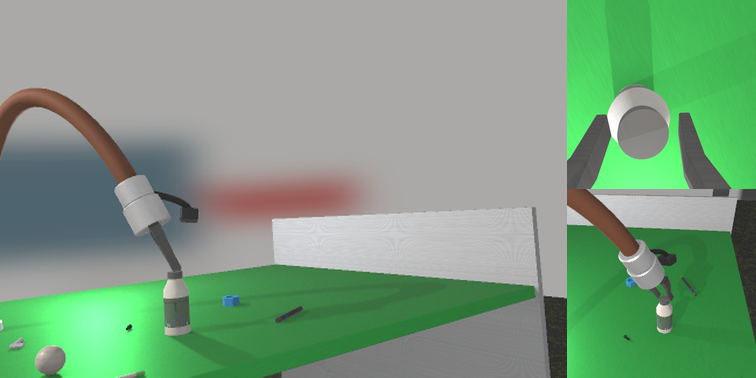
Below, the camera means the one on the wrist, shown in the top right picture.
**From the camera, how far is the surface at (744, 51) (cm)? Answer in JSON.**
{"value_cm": 23.8}

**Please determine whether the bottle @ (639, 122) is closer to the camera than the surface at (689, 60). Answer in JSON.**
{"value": true}

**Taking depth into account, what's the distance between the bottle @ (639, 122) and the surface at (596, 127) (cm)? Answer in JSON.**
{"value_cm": 2.4}

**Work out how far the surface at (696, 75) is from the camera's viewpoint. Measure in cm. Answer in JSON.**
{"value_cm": 22.8}

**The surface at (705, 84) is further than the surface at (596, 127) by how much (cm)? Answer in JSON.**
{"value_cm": 14.8}

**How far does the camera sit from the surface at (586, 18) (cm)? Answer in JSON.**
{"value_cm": 19.6}

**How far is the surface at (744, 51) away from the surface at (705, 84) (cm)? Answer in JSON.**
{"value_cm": 7.3}

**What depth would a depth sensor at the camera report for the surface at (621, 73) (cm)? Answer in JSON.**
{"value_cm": 20.9}

